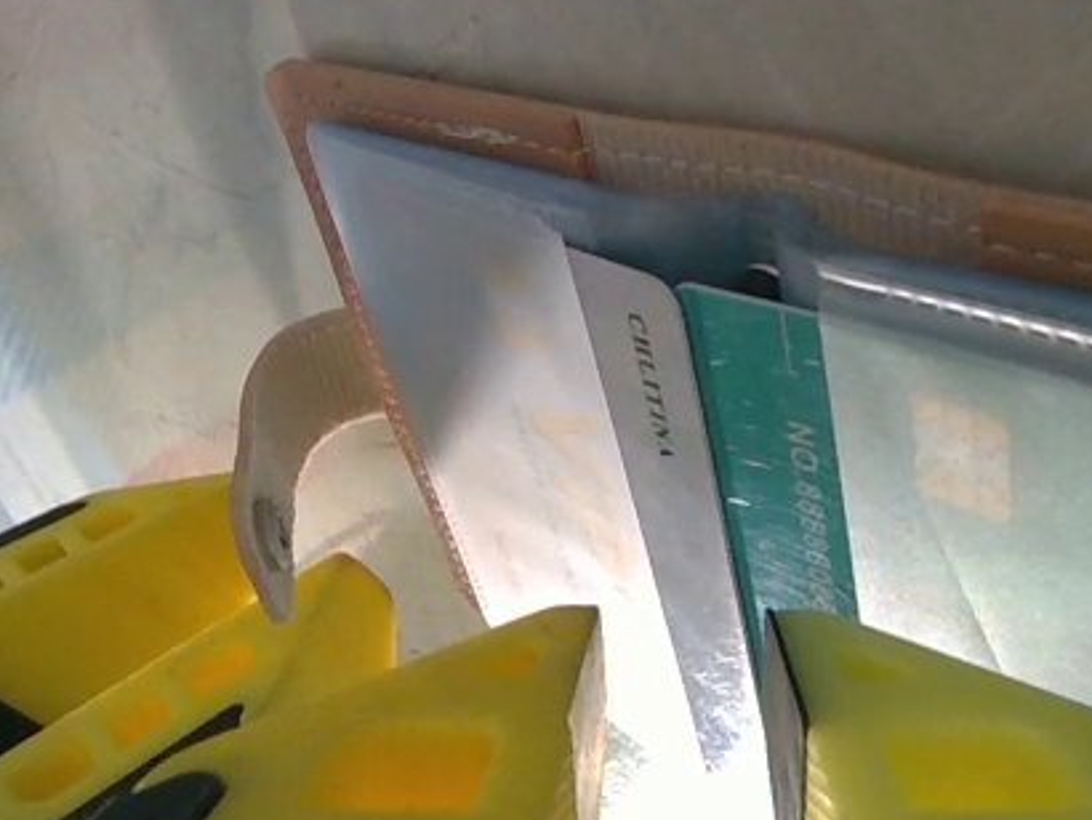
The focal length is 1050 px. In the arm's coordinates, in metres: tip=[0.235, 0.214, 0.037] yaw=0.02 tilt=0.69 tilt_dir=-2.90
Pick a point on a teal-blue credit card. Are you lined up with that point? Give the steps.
Teal-blue credit card: pixel (779, 451)
Going straight down, the gripper lands at: (789, 546)
Offset right in the image ≈ -0.002 m
Offset up in the image ≈ 0.013 m
Image right, in the arm's axes = (cos(yaw), sin(yaw)) = (cos(0.02), sin(0.02)) = (1.000, 0.020)
Image up, in the arm's axes = (-sin(yaw), cos(yaw)) = (-0.020, 1.000)
Move = offset right × image right + offset up × image up = -0.002 × (1.000, 0.020) + 0.013 × (-0.020, 1.000) = (-0.002, 0.013) m
Goal = tip + move = (0.235, 0.214) + (-0.002, 0.013) = (0.233, 0.227) m
Distance to move = √((-0.002)² + 0.013²) = 0.013 m
Lined up (within 0.02 m)? 0.013 < 0.02, so yes
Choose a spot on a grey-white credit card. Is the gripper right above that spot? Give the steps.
Grey-white credit card: pixel (651, 437)
Going straight down, the gripper lands at: (789, 546)
Offset right in the image ≈ -0.017 m
Offset up in the image ≈ 0.005 m
Image right, in the arm's axes = (cos(yaw), sin(yaw)) = (cos(0.02), sin(0.02)) = (1.000, 0.020)
Image up, in the arm's axes = (-sin(yaw), cos(yaw)) = (-0.020, 1.000)
Move = offset right × image right + offset up × image up = -0.017 × (1.000, 0.020) + 0.005 × (-0.020, 1.000) = (-0.017, 0.005) m
Goal = tip + move = (0.235, 0.214) + (-0.017, 0.005) = (0.218, 0.219) m
Distance to move = √((-0.017)² + 0.005²) = 0.018 m
Lined up (within 0.02 m)? 0.018 < 0.02, so yes
